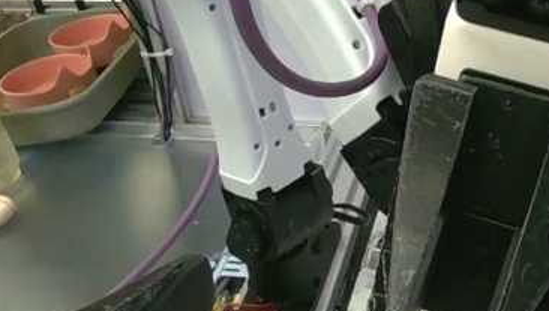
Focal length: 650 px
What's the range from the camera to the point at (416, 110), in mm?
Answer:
Roughly 224 millimeters.
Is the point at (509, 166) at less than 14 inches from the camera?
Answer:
Yep.
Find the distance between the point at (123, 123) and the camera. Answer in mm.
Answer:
Approximately 966 millimeters.
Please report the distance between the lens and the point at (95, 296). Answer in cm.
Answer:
Looks like 68.7 centimeters.
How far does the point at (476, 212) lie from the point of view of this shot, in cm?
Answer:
Looks like 23.6 centimeters.
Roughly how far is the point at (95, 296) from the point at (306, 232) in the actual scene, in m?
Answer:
It comes to 0.252 meters.
